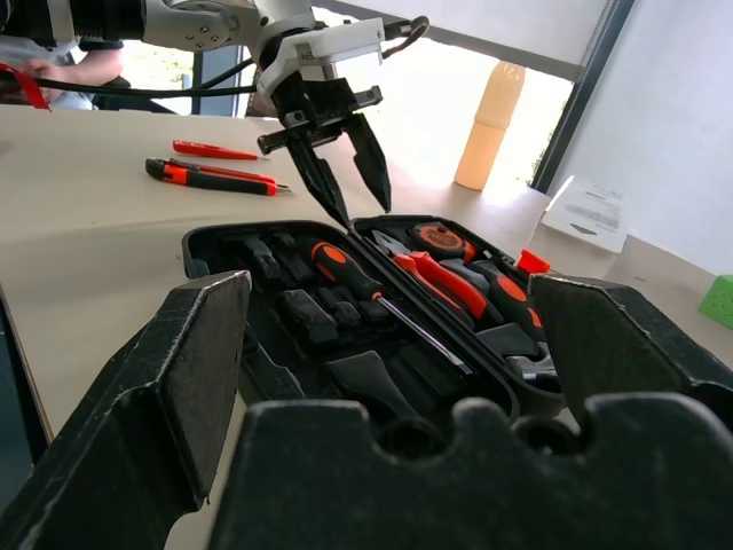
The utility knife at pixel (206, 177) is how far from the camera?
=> 45.8 centimeters.
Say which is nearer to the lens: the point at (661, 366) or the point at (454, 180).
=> The point at (661, 366) is closest.
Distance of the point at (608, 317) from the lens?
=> It's 7.2 centimeters away.
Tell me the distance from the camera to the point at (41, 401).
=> Estimated at 21.5 centimeters.
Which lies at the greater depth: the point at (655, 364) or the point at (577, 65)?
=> the point at (577, 65)
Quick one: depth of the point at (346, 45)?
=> The camera is 28.3 centimeters from the point at (346, 45).
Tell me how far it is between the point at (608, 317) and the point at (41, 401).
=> I get 24.7 centimeters.
